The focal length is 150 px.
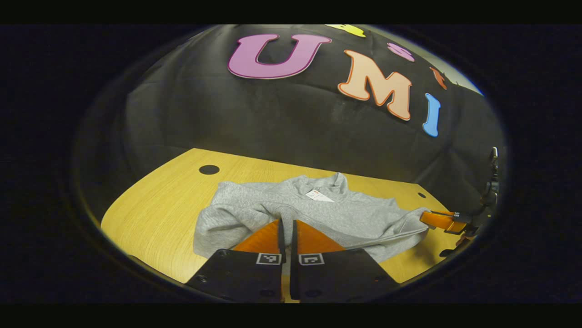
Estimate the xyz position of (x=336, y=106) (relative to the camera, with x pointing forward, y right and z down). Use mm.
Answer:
(390, 139, -206)

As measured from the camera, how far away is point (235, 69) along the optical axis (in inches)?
11.46

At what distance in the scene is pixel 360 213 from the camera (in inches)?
11.37

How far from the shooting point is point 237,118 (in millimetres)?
380

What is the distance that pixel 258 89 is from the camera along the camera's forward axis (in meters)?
0.342

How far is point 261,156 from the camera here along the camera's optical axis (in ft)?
1.501

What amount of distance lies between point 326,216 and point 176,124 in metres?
0.534

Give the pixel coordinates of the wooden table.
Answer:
(159,209)

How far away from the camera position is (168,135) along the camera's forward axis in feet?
1.193

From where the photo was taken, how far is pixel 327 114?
1.315 feet

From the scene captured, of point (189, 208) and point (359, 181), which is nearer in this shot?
point (189, 208)

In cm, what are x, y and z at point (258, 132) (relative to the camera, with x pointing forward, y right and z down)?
(41.2, -9.5, -11.7)

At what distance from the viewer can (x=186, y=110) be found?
0.337 metres

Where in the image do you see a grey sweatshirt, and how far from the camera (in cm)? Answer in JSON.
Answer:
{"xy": [318, 212], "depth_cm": 27.2}

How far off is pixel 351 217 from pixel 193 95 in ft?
1.846

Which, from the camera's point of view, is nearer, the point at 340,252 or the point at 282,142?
the point at 340,252

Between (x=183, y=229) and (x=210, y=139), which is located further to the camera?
(x=210, y=139)

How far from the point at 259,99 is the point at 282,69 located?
11.9cm

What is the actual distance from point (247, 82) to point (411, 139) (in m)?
0.662
